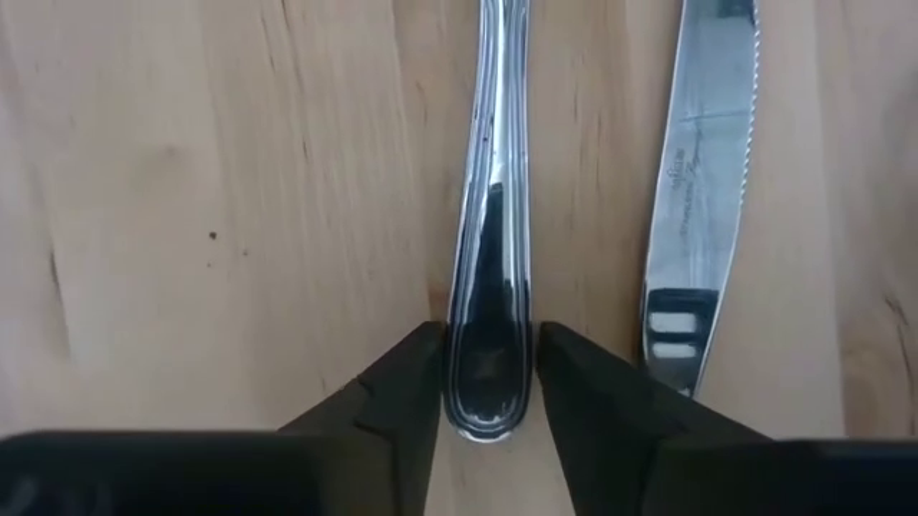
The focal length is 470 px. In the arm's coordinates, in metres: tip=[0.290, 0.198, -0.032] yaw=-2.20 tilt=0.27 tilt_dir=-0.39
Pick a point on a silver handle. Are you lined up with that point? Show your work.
Silver handle: pixel (488, 215)
Spot straight below the gripper: (499, 339)
Gap right in the picture ≈ -0.003 m
Gap up in the picture ≈ 0.029 m
Picture right, in the arm's axes = (cos(yaw), sin(yaw)) = (cos(-2.20), sin(-2.20)) = (-0.589, -0.808)
Picture up, in the arm's axes = (-sin(yaw), cos(yaw)) = (0.808, -0.589)
Move = gap right × picture right + gap up × picture up = -0.003 × (-0.589, -0.808) + 0.029 × (0.808, -0.589) = (0.025, -0.015) m
Target = tip + move = (0.290, 0.198) + (0.025, -0.015) = (0.315, 0.183) m
Length of the move = √(0.025² + (-0.015)²) = 0.029 m
Lined up (within 0.02 m)? 0.029 ≥ 0.02, so no
